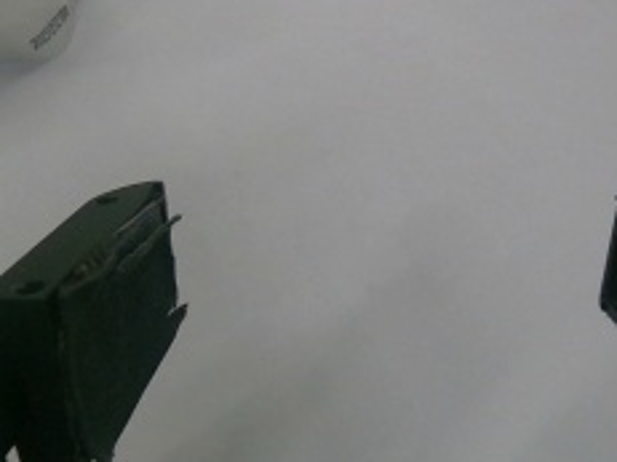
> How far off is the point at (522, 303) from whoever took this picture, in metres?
0.168
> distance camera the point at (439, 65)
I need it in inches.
8.8
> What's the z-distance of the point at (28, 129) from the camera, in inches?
7.6
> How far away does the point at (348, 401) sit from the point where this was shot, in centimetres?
15.0
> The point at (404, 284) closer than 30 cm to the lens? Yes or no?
yes
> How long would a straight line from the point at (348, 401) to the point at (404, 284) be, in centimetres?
3.9
